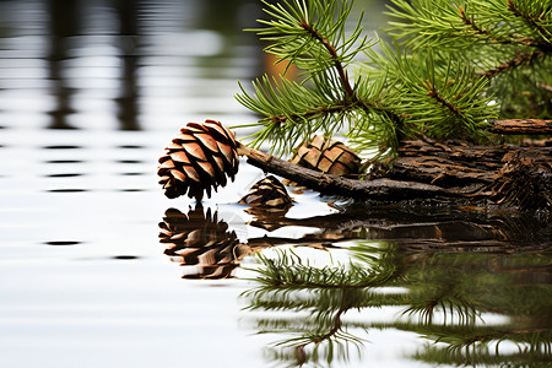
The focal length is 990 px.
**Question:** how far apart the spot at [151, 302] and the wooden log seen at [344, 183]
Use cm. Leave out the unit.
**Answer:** 23.4

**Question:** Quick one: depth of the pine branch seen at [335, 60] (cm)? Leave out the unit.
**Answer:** 69.5

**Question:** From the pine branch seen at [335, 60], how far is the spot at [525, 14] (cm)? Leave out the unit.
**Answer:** 13.5

